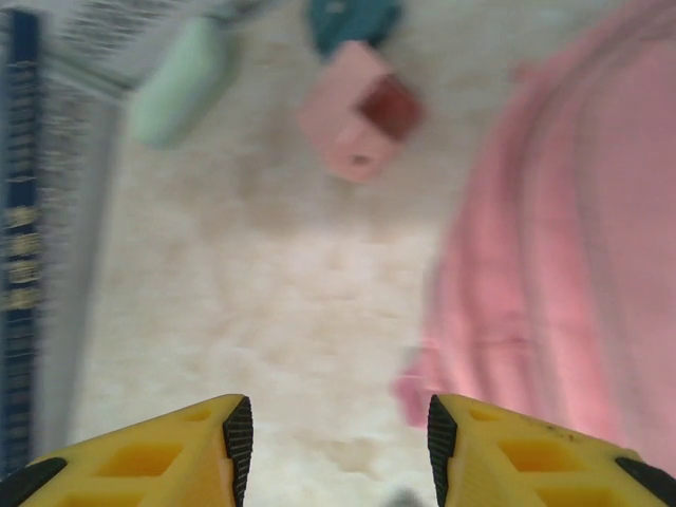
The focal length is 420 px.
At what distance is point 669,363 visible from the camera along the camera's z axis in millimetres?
191

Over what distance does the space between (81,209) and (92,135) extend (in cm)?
12.8

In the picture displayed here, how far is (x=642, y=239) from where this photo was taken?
20.6 cm

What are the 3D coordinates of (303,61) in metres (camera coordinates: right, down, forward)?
(-0.034, -0.192, 0.405)

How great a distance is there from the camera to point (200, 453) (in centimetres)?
6.6

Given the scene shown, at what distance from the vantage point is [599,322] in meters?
0.204

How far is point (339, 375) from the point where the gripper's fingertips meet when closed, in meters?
0.234

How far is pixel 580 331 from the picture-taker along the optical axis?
0.676 ft

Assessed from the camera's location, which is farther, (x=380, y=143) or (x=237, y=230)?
(x=237, y=230)

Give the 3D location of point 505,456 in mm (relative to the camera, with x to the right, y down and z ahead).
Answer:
(26, 31, 64)

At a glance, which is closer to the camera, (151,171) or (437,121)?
(437,121)

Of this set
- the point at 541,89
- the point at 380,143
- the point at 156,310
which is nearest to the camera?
the point at 541,89

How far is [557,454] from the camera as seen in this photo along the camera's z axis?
0.224 feet

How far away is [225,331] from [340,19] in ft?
1.011

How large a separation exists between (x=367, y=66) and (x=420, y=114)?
56mm

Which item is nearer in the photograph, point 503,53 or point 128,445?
point 128,445

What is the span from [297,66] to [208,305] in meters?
0.262

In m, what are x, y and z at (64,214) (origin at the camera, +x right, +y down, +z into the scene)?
(-0.437, -0.069, 0.658)

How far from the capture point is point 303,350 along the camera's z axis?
34.8 centimetres

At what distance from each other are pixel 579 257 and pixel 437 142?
0.130m

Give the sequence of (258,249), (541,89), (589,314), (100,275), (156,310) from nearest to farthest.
(589,314) → (541,89) → (258,249) → (156,310) → (100,275)

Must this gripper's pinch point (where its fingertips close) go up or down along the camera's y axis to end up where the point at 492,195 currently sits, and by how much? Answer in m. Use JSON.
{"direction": "up", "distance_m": 0.072}

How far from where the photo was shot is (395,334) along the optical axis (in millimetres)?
296

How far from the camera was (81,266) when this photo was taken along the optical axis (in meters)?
0.670

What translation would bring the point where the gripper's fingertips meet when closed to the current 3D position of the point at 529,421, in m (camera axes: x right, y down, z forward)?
(0.034, -0.006, -0.019)

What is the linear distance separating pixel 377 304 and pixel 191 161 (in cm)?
32.8

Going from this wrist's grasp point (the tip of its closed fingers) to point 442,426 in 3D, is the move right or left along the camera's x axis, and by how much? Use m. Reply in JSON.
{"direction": "right", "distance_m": 0.021}
